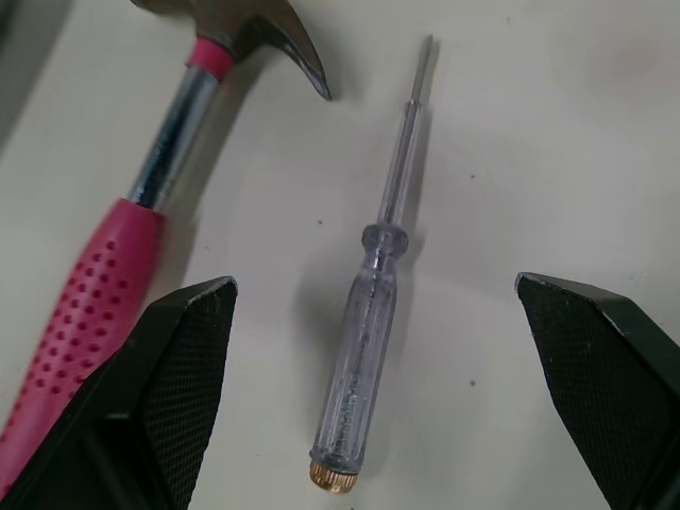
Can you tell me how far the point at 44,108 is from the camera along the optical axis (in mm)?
129

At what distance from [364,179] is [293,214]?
0.022 m

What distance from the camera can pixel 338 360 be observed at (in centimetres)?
10.6

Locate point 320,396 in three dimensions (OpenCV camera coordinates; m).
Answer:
(-0.005, 0.036, 0.106)

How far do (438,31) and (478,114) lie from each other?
28 millimetres

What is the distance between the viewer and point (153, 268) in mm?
119

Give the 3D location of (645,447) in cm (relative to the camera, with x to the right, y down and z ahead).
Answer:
(4.5, 2.8, 6.1)

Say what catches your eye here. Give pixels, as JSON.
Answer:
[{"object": "clear-handled screwdriver", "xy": [367, 351]}]

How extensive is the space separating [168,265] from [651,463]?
0.370 ft

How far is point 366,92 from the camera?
0.387 feet

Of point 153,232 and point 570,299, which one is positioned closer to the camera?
point 570,299

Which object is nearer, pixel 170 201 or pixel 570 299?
pixel 570 299

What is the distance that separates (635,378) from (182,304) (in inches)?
2.92

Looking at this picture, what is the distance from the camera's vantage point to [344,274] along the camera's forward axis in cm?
11.1

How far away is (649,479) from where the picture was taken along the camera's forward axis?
0.060 meters

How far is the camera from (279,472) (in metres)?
0.103

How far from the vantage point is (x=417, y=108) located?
11.6 cm
